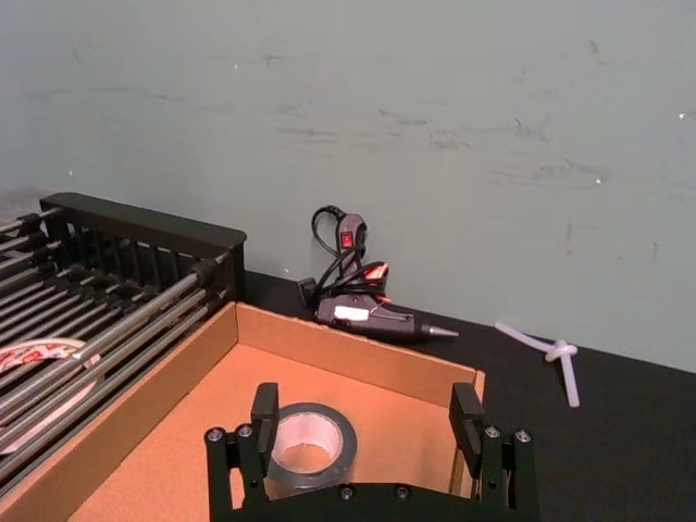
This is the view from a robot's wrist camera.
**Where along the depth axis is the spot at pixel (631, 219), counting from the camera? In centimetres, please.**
~32.3 cm

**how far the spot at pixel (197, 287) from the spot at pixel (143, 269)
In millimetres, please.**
~106 mm

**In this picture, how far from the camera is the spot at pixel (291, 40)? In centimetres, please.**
~35.6 cm

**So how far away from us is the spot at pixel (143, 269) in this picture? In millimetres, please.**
~394 mm

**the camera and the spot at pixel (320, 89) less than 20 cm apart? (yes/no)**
no

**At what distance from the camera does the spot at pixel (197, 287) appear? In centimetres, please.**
~32.2 cm

